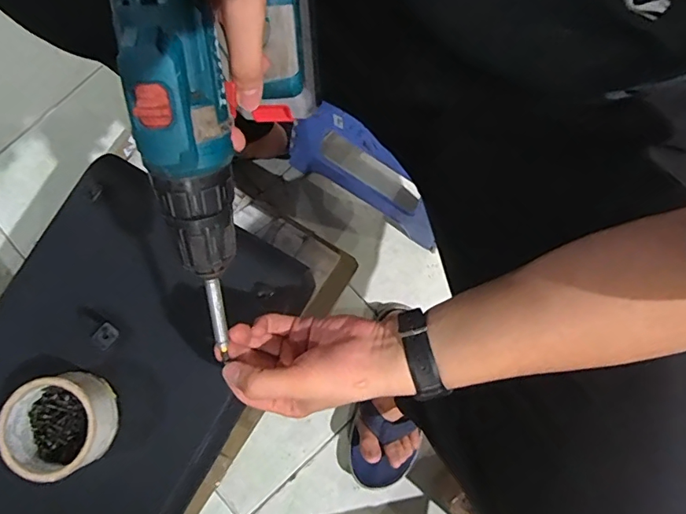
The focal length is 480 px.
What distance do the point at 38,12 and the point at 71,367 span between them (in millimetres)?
365

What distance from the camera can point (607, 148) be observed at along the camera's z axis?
396mm

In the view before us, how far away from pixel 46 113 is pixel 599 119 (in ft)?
3.041

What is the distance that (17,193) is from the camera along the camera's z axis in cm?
85.0

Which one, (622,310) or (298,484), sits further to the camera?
(298,484)

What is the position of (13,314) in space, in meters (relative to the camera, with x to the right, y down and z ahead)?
(-0.336, 0.059, 0.472)

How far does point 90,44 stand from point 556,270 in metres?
0.530

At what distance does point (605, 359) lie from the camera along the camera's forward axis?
0.320 metres

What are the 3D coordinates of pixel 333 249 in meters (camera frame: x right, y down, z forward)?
(-0.016, -0.012, 0.751)

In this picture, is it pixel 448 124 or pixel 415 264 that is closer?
pixel 448 124

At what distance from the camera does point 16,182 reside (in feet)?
2.805

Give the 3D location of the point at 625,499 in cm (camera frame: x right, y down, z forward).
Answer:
(20.3, 17.5, 36.3)

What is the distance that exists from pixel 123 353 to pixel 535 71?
0.443m

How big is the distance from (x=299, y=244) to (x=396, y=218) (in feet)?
0.640

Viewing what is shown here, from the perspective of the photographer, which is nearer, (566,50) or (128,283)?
(566,50)

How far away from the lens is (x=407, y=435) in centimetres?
74.8

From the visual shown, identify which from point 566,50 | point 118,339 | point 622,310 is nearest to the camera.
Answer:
point 622,310

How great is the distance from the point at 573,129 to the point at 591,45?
8.7 centimetres

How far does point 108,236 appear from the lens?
0.479m

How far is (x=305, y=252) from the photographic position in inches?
28.83

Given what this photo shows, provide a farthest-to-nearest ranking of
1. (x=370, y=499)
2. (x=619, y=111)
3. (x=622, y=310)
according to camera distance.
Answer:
(x=370, y=499), (x=619, y=111), (x=622, y=310)

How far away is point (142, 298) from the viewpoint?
1.580 feet

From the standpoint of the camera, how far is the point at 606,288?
314 millimetres
